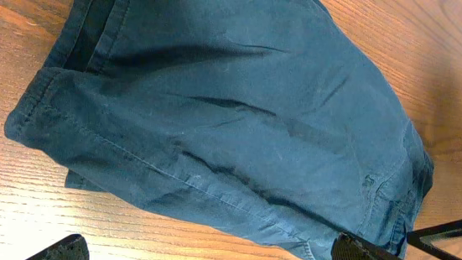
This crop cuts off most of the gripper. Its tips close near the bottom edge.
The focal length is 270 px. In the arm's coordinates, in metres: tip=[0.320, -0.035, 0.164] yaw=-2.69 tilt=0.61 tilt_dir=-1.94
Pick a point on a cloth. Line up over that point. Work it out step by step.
Cloth: at (211, 107)
Going straight down, the gripper lands at: (126, 180)
Gap right in the image ≈ 0.083 m
Gap up in the image ≈ 0.068 m
Image right, in the arm's axes = (cos(yaw), sin(yaw)) = (cos(-2.69), sin(-2.69)) = (-0.900, -0.436)
Image up, in the arm's axes = (-sin(yaw), cos(yaw)) = (0.436, -0.900)
Move = gap right · image right + gap up · image up = 0.083 · (-0.900, -0.436) + 0.068 · (0.436, -0.900) = (-0.045, -0.097) m
Target = tip + move = (0.320, -0.035) + (-0.045, -0.097) = (0.275, -0.132) m
Length of the move = √((-0.045)² + (-0.097)²) = 0.107 m
Lined up to begin with (within 0.02 m)? 0.107 ≥ 0.02, so no
